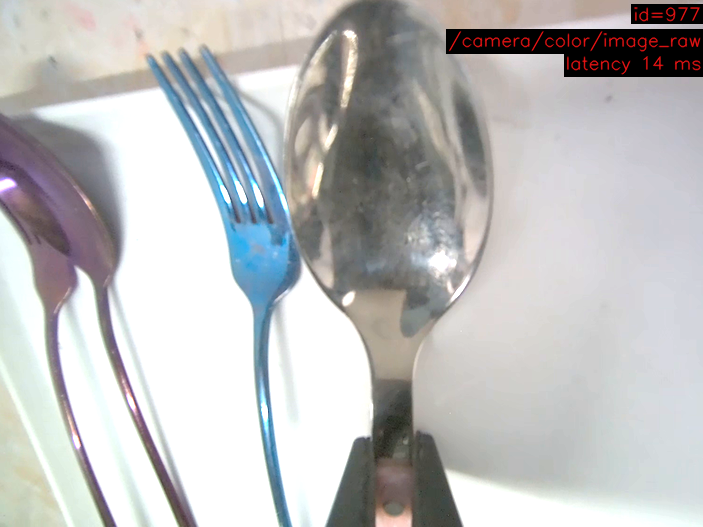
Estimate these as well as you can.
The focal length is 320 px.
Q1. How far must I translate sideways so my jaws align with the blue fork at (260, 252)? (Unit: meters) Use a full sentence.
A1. For the fingers to line up with the blue fork at (260, 252), the hand should shift 0.043 m left.

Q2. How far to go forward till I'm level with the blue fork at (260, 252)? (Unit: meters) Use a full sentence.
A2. Along the tool axis, the blue fork at (260, 252) sits beyond the tool tip by 0.016 m.

